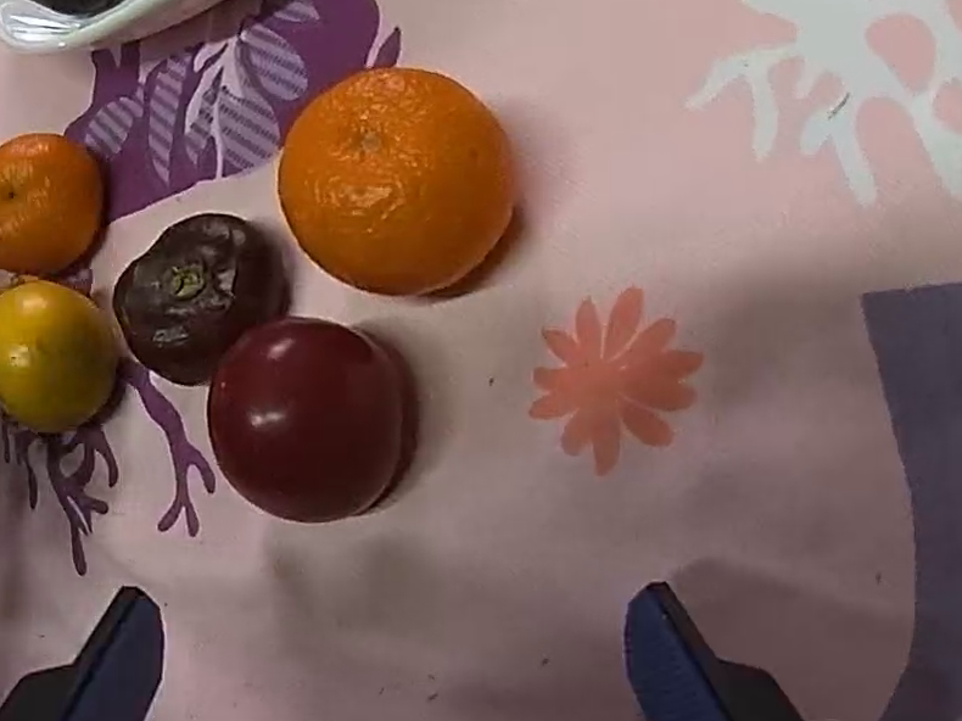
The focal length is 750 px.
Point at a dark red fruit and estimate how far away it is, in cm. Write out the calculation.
Location: (312, 418)
Edges: (304, 522), (320, 319)
Apparent span = √((320 - 304)² + (522 - 319)²) = 204 px
Real span ≈ 3.9 cm
Distance = focal length × real span / apparent span = 750 × 3.9 / 204 = 14.3 cm
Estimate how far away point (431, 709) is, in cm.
14.1
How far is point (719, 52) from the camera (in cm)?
13.4
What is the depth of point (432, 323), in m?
0.157
